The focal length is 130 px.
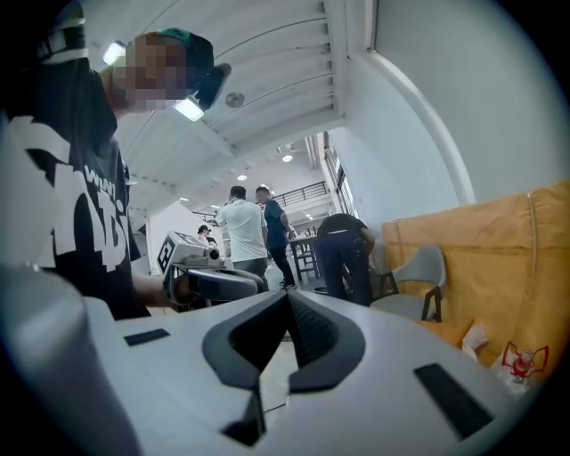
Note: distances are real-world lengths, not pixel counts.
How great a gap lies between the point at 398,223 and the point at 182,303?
65.51 inches

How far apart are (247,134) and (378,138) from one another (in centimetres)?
192.5

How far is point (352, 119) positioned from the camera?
153.6 centimetres

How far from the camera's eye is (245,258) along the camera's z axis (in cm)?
128.3

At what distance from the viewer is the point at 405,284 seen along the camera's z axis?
2.999 ft

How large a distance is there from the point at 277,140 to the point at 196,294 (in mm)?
2312

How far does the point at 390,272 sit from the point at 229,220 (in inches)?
62.28

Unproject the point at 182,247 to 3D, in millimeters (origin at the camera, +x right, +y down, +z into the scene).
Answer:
(-156, 35, 168)

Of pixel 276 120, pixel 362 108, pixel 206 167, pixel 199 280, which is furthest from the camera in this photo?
pixel 206 167

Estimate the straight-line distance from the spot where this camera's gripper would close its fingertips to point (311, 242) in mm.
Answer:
2419

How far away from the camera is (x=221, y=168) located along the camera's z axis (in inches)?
88.67

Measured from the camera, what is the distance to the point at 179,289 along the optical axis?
5.75 inches

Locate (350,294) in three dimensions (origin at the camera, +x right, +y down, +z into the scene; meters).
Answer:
(0.610, 0.681, 1.123)

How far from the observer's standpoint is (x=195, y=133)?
1397 mm

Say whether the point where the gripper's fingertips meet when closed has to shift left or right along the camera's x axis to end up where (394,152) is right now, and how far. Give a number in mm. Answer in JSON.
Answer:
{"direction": "right", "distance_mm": 1024}

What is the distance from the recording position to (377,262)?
1735mm

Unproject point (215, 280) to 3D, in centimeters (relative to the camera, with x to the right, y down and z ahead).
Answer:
(-8.4, 6.7, 14.0)

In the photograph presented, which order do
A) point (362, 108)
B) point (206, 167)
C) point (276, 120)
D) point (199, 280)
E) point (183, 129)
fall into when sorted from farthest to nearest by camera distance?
point (206, 167) > point (276, 120) > point (183, 129) > point (362, 108) > point (199, 280)

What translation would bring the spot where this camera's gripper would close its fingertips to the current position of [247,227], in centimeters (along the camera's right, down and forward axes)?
(-40.0, -1.0, 123.4)

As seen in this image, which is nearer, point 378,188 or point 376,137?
point 376,137

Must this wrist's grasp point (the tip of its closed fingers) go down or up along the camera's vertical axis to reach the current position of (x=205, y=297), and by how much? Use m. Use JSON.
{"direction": "down", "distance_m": 0.042}

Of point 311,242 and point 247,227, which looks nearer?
point 247,227

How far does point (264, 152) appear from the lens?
217.2cm

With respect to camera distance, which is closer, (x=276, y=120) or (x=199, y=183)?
(x=276, y=120)

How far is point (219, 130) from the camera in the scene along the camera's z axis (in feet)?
5.508

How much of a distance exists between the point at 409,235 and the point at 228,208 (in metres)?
1.809

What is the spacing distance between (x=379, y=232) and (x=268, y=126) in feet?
7.977
